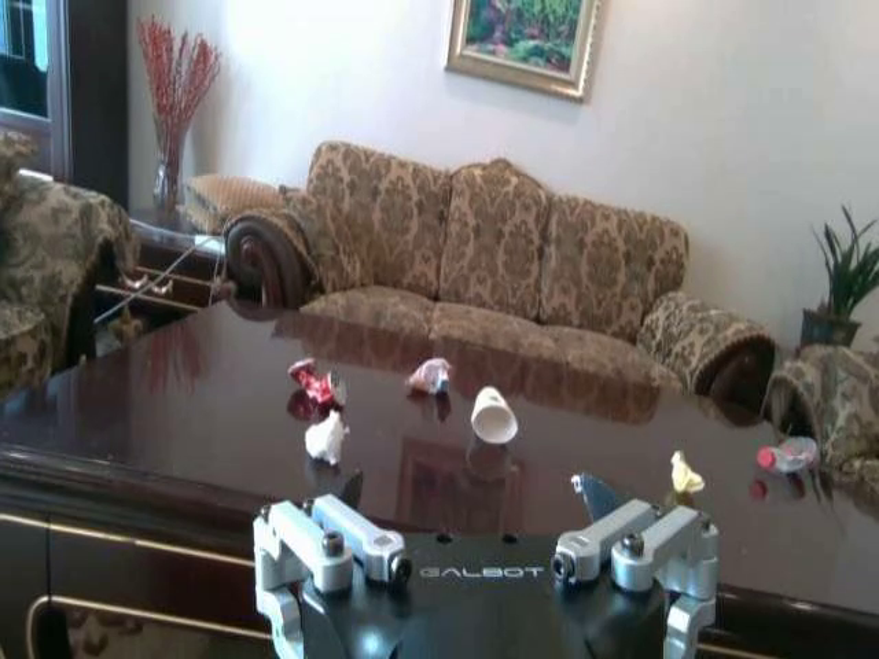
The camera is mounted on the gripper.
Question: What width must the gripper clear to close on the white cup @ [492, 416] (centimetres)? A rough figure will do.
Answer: 8

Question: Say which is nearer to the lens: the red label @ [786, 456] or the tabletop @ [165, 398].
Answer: tabletop

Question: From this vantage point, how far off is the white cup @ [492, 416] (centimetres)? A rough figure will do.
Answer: 86

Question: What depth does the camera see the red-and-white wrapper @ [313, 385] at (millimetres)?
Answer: 871

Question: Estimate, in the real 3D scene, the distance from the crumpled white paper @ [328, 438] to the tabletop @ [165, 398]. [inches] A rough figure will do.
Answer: 13

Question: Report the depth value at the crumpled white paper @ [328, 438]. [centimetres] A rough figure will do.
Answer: 68

